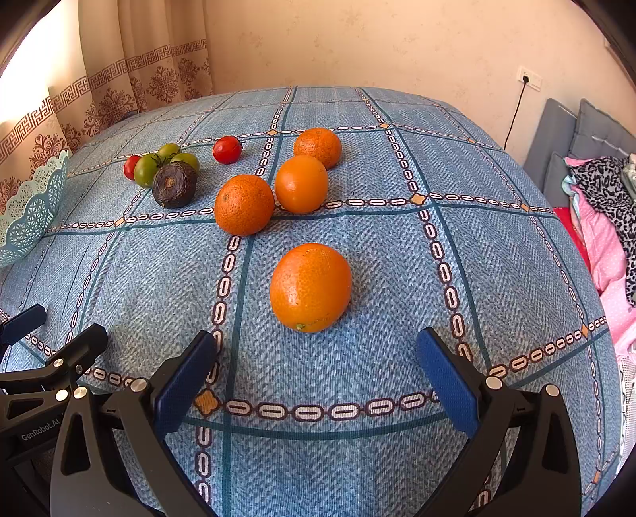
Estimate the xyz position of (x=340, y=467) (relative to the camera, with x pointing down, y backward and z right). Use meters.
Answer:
(0.087, -0.077, 0.011)

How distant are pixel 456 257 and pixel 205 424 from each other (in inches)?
6.54

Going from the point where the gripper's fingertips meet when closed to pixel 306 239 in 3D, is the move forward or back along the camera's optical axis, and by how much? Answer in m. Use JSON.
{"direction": "forward", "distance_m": 0.024}

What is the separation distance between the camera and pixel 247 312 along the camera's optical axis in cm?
12.3

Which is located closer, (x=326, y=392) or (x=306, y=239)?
(x=326, y=392)

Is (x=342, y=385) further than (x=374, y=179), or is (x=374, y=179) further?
(x=374, y=179)

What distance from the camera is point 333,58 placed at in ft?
2.527

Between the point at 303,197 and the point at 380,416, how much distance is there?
12.8cm

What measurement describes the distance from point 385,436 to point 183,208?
204 mm

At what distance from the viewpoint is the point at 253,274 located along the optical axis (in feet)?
0.449

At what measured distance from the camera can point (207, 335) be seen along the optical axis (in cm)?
10.1

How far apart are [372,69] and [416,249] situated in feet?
3.488

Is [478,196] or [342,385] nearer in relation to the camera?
[342,385]

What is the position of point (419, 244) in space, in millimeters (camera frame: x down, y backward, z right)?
(-11, -145, 65)

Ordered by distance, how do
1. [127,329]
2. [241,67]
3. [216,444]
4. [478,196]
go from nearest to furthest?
[216,444], [127,329], [478,196], [241,67]

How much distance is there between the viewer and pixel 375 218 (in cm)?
16.0

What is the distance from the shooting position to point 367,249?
0.473 ft

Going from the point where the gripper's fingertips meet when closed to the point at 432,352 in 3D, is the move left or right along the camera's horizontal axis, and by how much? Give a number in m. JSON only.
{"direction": "right", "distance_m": 0.048}

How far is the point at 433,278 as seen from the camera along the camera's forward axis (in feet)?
0.424

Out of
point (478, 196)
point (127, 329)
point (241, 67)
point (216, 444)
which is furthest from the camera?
point (241, 67)

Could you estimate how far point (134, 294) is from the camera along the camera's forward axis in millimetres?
127

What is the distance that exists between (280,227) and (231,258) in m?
0.037

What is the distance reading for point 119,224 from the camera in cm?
16.7

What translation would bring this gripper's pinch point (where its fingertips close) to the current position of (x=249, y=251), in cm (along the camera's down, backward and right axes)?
(-4.3, -1.8, -4.2)

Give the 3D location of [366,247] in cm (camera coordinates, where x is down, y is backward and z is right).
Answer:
(-0.9, -14.5, 3.0)

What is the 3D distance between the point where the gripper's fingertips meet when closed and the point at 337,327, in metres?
0.017

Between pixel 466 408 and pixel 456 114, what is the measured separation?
43.3 cm
